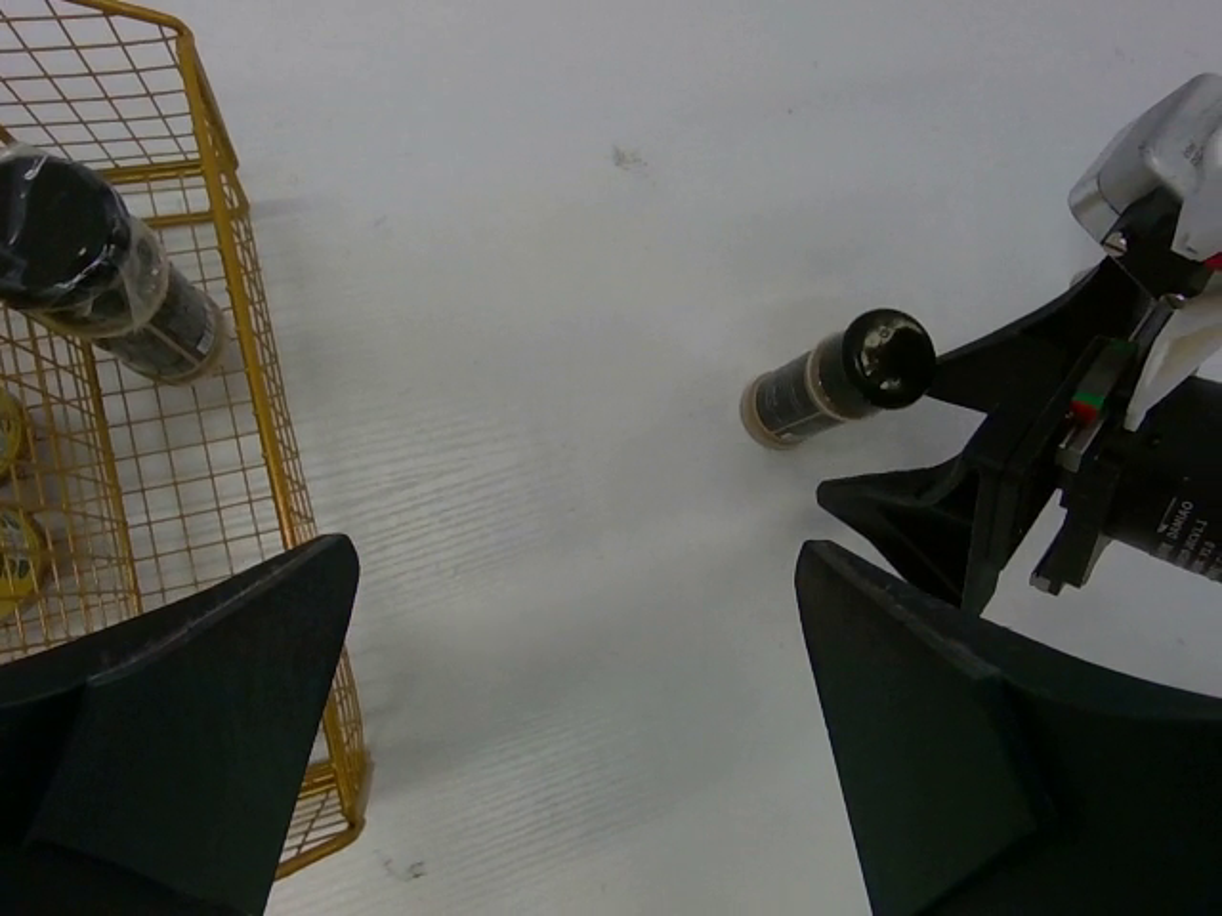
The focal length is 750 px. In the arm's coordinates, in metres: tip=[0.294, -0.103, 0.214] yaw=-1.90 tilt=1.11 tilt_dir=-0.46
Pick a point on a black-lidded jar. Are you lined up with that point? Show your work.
Black-lidded jar: at (841, 376)
Spot straight below the gripper: (477, 597)
Offset right in the picture ~ 0.127 m
Offset up in the picture ~ 0.083 m
Picture right, in the arm's axes = (cos(yaw), sin(yaw)) = (cos(-1.90), sin(-1.90)) = (-0.323, -0.946)
Picture up, in the arm's axes = (-sin(yaw), cos(yaw)) = (0.946, -0.323)
Move = offset right * picture right + offset up * picture up = 0.127 * (-0.323, -0.946) + 0.083 * (0.946, -0.323) = (0.037, -0.147) m
Goal = tip + move = (0.294, -0.103) + (0.037, -0.147) = (0.331, -0.250) m
Distance to move = sqrt(0.037**2 + (-0.147)**2) = 0.152 m
Lined up (within 0.02 m)? 0.152 >= 0.02, so no
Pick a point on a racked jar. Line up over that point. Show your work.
Racked jar: at (100, 258)
Spot straight below the gripper: (477, 597)
Offset right in the picture ~ -0.115 m
Offset up in the picture ~ 0.079 m
Picture right, in the arm's axes = (cos(yaw), sin(yaw)) = (cos(-1.90), sin(-1.90)) = (-0.323, -0.946)
Picture up, in the arm's axes = (-sin(yaw), cos(yaw)) = (0.946, -0.323)
Move = offset right * picture right + offset up * picture up = -0.115 * (-0.323, -0.946) + 0.079 * (0.946, -0.323) = (0.112, 0.083) m
Goal = tip + move = (0.294, -0.103) + (0.112, 0.083) = (0.406, -0.020) m
Distance to move = sqrt(0.112**2 + 0.083**2) = 0.139 m
Lined up already (within 0.02 m)? 0.139 >= 0.02, so no
